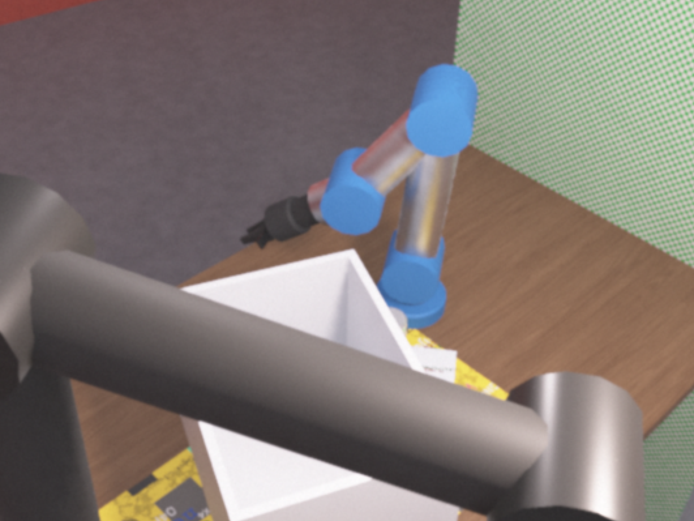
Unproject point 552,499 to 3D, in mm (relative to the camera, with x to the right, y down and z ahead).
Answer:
(124, 144, 544)

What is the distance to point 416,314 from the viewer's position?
5.084 ft

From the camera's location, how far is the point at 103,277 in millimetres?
575

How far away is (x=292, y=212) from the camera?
149.0 cm

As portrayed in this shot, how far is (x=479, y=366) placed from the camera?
1509 mm

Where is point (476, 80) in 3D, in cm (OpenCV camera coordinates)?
(27.3, -37.8, 190.8)

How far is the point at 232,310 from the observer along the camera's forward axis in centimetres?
59.3

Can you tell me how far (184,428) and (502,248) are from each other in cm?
70.6

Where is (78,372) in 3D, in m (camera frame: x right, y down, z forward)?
(-0.167, 0.070, 0.571)

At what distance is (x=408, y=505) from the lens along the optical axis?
1141 millimetres

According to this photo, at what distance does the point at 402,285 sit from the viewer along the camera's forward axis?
1518 millimetres

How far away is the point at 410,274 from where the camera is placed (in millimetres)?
1499

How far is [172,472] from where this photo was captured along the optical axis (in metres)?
1.339
